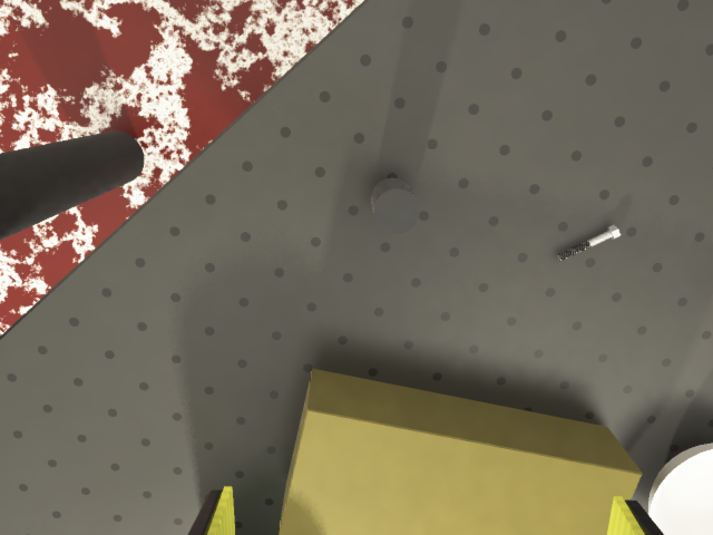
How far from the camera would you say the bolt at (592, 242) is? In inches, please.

14.4 inches

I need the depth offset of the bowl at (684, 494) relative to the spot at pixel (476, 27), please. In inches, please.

3.6 inches

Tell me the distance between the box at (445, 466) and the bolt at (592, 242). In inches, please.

6.5 inches

